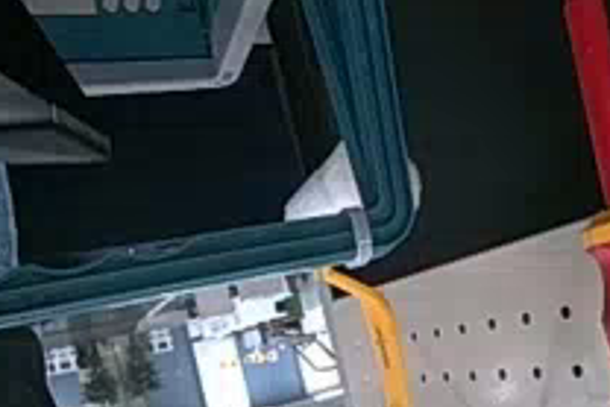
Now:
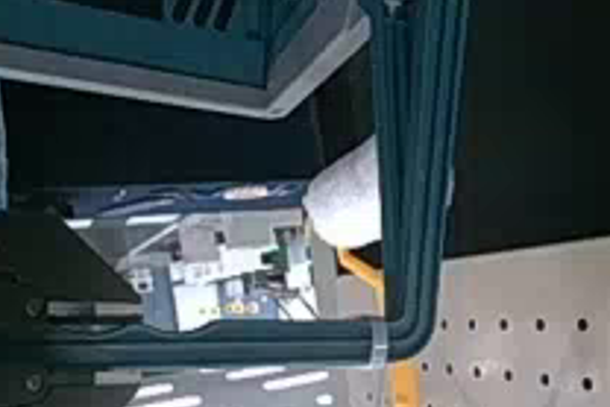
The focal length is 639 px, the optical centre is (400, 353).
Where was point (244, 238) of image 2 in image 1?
[257, 289]
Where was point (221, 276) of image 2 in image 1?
[238, 328]
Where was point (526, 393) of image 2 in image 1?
[521, 390]
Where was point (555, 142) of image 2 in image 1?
[522, 139]
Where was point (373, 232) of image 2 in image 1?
hidden
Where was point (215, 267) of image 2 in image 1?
[231, 320]
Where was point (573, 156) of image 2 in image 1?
[539, 151]
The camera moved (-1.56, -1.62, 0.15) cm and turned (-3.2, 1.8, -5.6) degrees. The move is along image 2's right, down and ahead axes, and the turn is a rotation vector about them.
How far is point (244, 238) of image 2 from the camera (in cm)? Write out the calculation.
Same point in image 1: (257, 289)
Lens distortion: small
Corrected for the turn = (257, 289) rotated by (3.2, -1.8, 5.6) degrees = (243, 237)
Parallax in x = 243 - 244 = -1 px, too small to triangulate
Depth by eye ≈ 444.3 cm
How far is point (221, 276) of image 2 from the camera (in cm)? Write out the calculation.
Same point in image 1: (238, 328)
Lens distortion: small
Corrected for the turn = (238, 328) rotated by (3.2, -1.8, 5.6) degrees = (221, 275)
Parallax in y = 275 - 276 = -1 px, too small to triangulate
Depth by eye ≈ 428.5 cm
